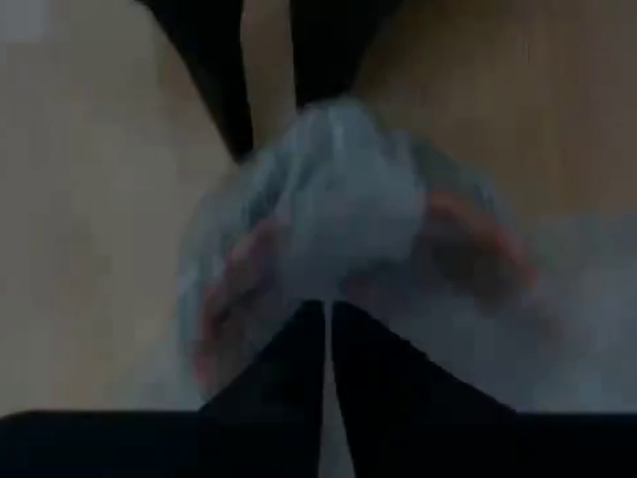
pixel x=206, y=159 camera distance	0.200 meters
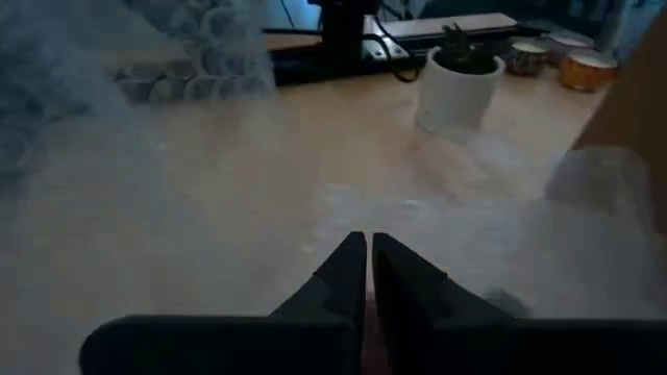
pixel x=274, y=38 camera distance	0.480 meters
